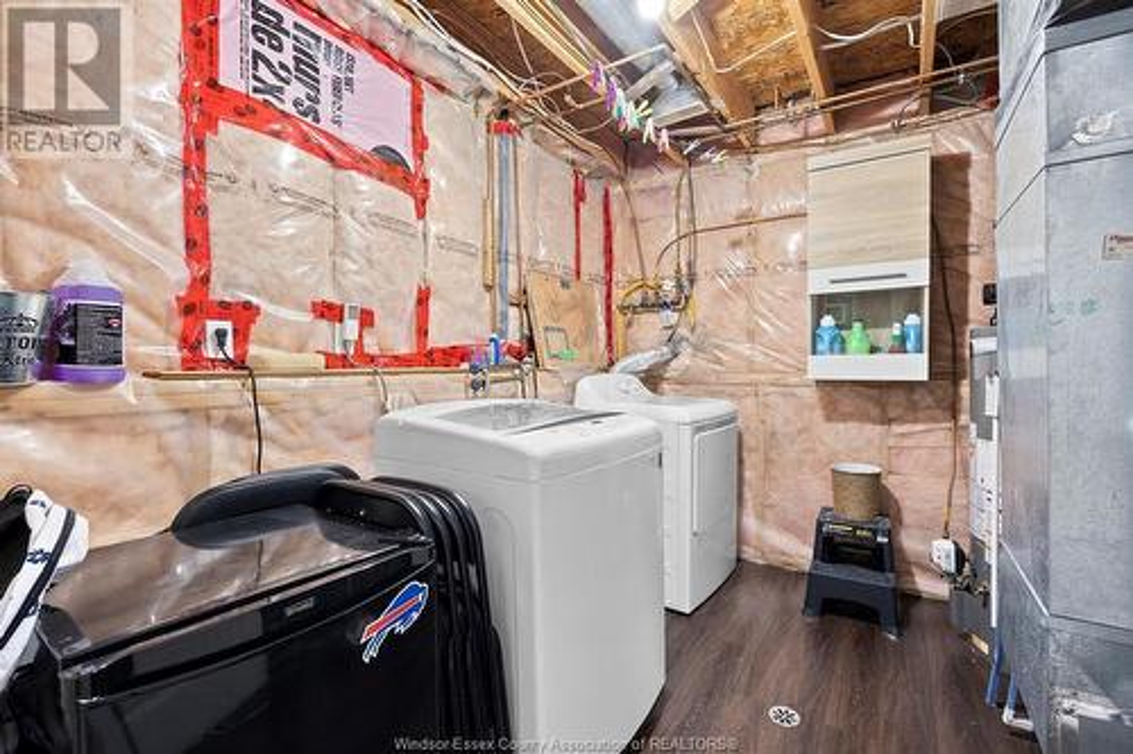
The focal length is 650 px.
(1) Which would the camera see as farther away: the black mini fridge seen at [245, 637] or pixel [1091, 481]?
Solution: Pixel [1091, 481]
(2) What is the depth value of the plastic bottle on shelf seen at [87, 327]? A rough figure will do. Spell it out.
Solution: One hundred thirty-nine centimetres
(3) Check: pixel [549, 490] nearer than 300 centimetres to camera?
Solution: Yes
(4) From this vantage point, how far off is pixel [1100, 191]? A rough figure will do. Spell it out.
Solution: One hundred thirty-nine centimetres
